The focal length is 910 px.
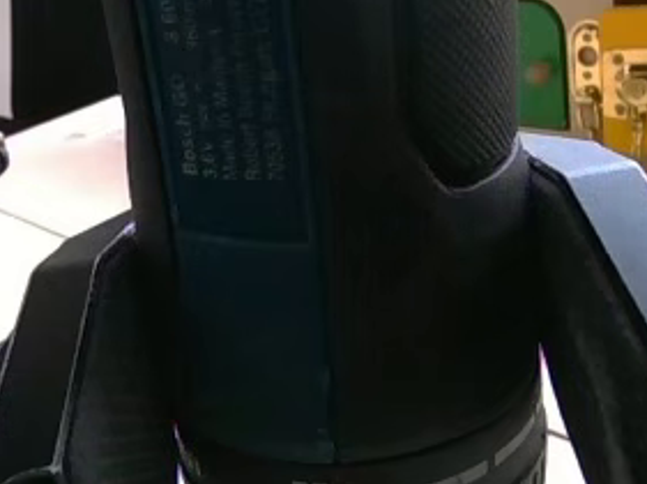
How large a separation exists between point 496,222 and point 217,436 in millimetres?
32

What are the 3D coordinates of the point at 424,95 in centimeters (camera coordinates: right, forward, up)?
(0.8, 6.9, 1.1)

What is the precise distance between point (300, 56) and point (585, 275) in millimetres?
28

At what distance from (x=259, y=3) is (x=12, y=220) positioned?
17.75 inches

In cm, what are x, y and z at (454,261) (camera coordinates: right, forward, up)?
(1.1, 7.6, -0.2)

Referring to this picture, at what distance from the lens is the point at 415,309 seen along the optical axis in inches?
2.99

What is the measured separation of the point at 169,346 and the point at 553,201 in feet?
0.120

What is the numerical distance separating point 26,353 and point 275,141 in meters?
0.026

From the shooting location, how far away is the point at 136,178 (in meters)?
0.077

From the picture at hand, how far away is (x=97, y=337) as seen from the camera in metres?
0.072

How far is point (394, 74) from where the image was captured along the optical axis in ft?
0.222

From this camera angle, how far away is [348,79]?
0.220 ft

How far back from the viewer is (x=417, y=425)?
8.1 cm

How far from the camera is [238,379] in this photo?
8.0cm

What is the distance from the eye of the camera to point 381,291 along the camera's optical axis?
7.5 centimetres

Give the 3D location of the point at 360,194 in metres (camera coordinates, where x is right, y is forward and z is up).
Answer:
(0.003, 0.071, 0.004)

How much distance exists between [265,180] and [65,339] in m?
0.020

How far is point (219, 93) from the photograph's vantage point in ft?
0.226
